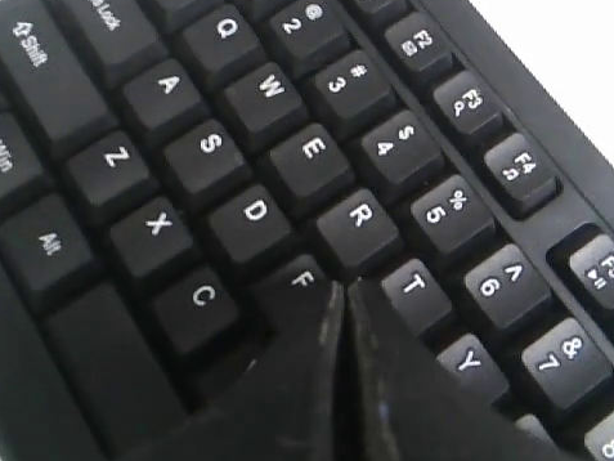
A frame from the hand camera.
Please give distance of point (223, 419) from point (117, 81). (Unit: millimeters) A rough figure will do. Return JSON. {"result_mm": 102}
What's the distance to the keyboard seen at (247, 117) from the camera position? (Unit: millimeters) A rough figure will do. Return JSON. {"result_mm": 145}
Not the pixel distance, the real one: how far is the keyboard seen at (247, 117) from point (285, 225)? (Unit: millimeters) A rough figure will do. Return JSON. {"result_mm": 27}
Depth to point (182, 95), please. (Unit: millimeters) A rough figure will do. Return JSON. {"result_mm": 147}
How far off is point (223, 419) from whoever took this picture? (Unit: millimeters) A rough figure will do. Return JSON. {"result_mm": 72}
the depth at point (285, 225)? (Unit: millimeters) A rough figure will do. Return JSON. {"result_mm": 139}
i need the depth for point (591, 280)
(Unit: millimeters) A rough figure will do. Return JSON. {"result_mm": 133}
